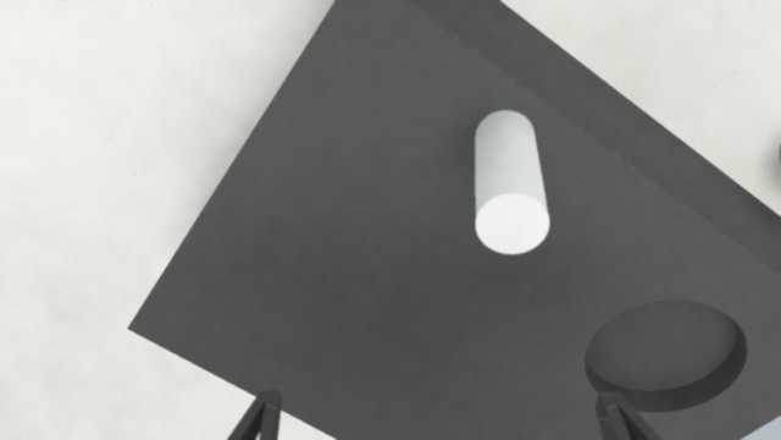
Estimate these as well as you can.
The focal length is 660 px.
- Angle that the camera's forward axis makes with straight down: 34 degrees
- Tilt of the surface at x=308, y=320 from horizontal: 0 degrees
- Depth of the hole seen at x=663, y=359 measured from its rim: 1 cm
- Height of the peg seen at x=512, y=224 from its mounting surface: 4 cm
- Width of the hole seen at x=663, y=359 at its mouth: 5 cm
